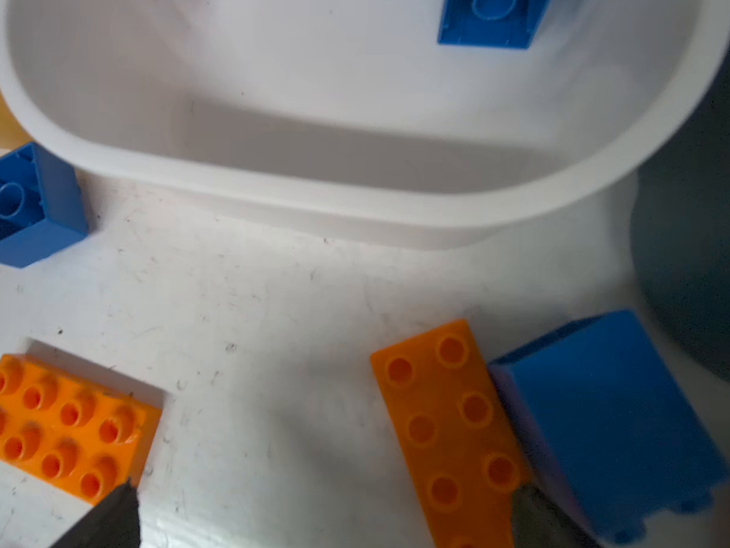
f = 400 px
(1) If a vertical line through the gripper splits the frame and I delete the piece lacking the blue brick at x=23, y=193, is it the left or right piece that gets deleted? Answer in JSON.
Solution: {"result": "right"}
(2) From which side of the photo should a sideways-moving cover start so that the blue brick at x=23, y=193 stays visible longer than the orange lego at x=453, y=432, left or right? Answer in JSON.
Solution: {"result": "right"}
(3) Were the photo printed and hung upside down on a wall, which of the orange lego at x=453, y=432 or the blue brick at x=23, y=193 would be seen nearer the floor? Answer in JSON.
Solution: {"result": "the blue brick"}
